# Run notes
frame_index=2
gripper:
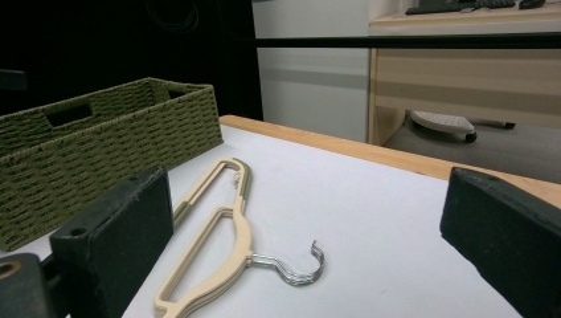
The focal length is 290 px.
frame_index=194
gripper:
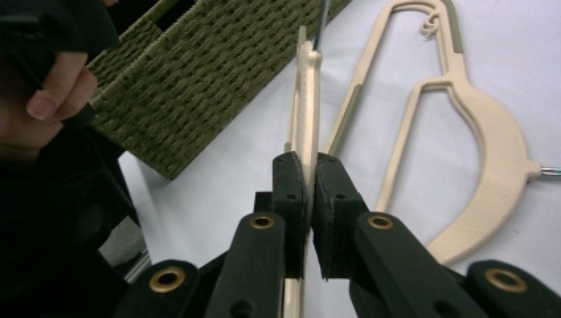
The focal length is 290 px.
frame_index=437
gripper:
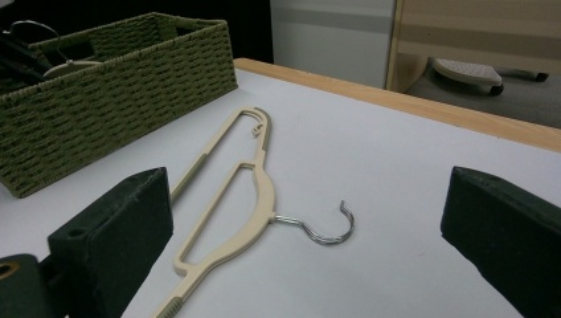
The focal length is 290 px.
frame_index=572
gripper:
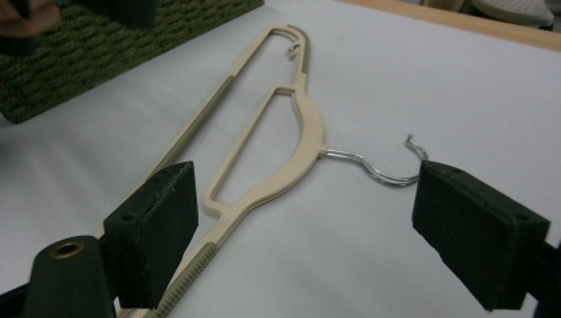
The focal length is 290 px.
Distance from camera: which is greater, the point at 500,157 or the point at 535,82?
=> point at 535,82
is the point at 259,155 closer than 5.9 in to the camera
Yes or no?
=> no
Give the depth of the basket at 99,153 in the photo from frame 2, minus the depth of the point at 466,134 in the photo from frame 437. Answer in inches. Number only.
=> 2.2
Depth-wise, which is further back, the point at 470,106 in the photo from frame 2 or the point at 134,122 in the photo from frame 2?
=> point at 470,106 in the photo from frame 2
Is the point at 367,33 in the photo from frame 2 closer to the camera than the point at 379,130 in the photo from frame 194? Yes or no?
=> no
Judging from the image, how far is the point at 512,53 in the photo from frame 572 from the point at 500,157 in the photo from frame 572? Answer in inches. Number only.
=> 6.4
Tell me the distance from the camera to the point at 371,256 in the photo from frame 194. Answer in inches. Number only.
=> 2.5
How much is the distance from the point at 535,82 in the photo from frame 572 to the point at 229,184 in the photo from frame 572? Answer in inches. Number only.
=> 11.9
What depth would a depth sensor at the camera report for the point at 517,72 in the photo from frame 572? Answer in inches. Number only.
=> 11.3
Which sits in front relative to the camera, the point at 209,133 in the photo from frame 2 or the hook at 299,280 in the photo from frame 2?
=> hook at 299,280 in the photo from frame 2
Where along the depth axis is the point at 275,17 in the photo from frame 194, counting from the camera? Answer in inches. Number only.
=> 13.1
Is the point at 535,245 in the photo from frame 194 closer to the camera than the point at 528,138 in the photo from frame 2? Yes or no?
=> yes
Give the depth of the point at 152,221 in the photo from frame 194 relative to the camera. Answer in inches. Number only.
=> 12.4
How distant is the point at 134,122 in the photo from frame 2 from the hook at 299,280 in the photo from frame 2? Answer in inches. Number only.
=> 13.8
